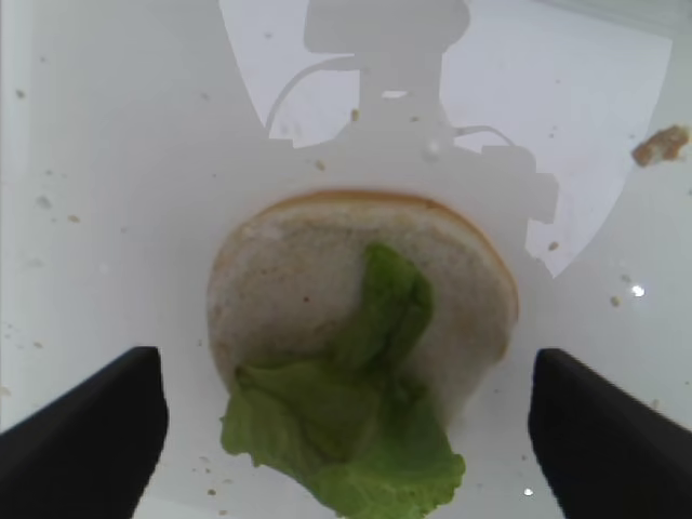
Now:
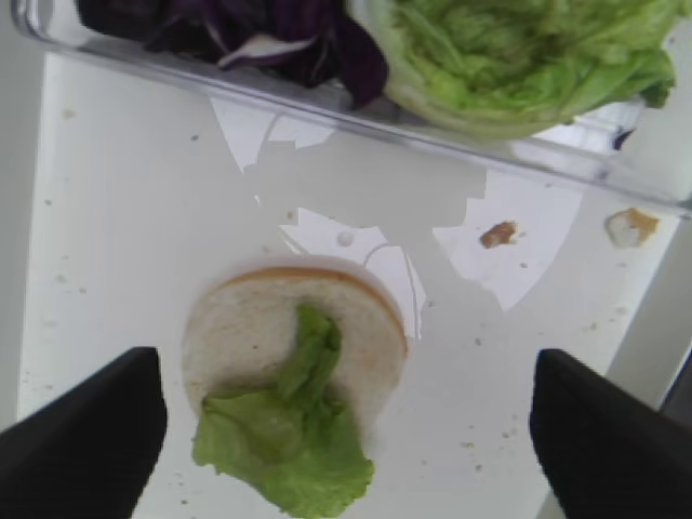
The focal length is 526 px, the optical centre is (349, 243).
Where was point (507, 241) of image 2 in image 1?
[674, 156]
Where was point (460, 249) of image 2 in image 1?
[605, 164]
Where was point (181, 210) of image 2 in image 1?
[203, 105]
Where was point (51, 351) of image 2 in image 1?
[38, 300]
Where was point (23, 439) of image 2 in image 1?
on the gripper
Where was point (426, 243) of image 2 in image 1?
[555, 156]
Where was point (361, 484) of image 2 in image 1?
[447, 487]
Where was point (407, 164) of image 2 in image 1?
[538, 32]
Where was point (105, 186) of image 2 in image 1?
[98, 69]
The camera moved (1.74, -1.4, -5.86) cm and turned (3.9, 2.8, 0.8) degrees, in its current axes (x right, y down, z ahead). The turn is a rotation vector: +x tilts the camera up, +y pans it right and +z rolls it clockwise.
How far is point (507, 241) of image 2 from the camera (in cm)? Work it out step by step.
Same point in image 1: (674, 156)
Lens distortion: small
Without the rotation = (674, 156) rotated by (-3.9, -2.8, -0.8) degrees = (636, 190)
Parallax in x = 636 − 507 = 129 px
Pixels from centre = 636 − 349 = 287 px
Depth = (focal length × move right − pixels from centre × move ahead) / parallax = (526 × 1.74 − 287 × (-5.86)) / 129 = (915.24 − (-1681.82)) / 129 = 2597.06 / 129 = 20.1 cm
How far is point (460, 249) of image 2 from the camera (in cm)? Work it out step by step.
Same point in image 1: (605, 164)
Lens distortion: small
Without the rotation = (605, 164) rotated by (-3.9, -2.8, -0.8) degrees = (571, 198)
Parallax in x = 571 − 460 = 111 px
Pixels from centre = 571 − 349 = 222 px
Depth = (focal length × move right − pixels from centre × move ahead) / parallax = (526 × 1.74 − 222 × (-5.86)) / 111 = (915.24 − (-1300.92)) / 111 = 2216.16 / 111 = 20.0 cm
